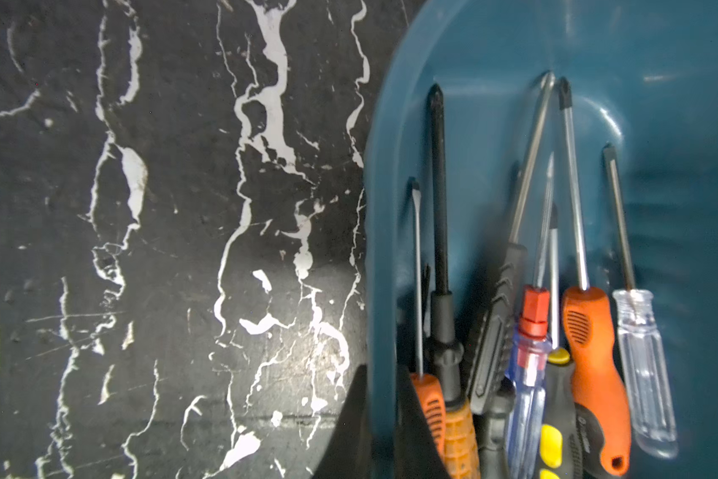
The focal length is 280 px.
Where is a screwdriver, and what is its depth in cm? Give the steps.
Location: (644, 370)
Opposite edges: (617, 305), (651, 299)
Span in the image = sqrt((651 - 617)^2 + (305 - 299)^2) = 35 px
Real span ≈ 1.6 cm
Distance = focal length * real span / span in the image = 280 * 1.6 / 35 = 12.8 cm
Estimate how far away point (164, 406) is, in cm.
13.0
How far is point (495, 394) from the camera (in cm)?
11.8
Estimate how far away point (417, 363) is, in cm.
10.4
